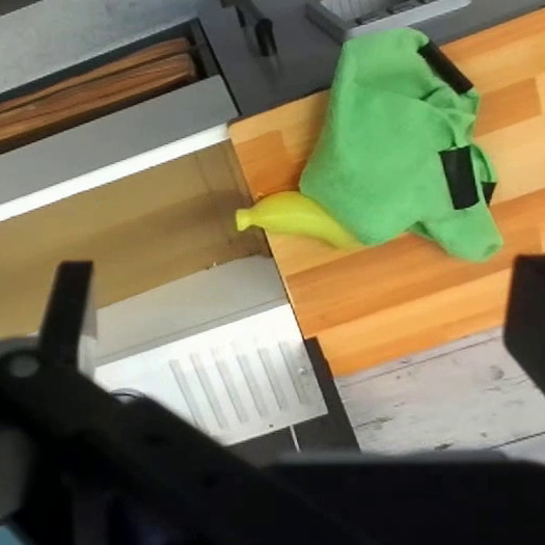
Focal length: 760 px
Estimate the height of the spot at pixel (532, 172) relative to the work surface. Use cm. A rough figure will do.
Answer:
It's 0 cm up.
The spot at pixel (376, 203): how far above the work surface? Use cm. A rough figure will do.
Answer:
Its height is 4 cm.
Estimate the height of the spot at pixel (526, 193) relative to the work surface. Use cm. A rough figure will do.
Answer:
Its height is 0 cm.
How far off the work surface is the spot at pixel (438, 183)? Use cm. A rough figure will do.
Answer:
Its height is 3 cm.
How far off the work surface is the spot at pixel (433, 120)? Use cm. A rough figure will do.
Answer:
Its height is 3 cm.
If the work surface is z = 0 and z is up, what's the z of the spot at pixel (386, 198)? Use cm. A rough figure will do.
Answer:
It's 4 cm up.
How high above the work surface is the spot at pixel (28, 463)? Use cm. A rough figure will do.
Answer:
It's 44 cm up.
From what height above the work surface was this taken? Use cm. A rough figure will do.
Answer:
It's 52 cm up.
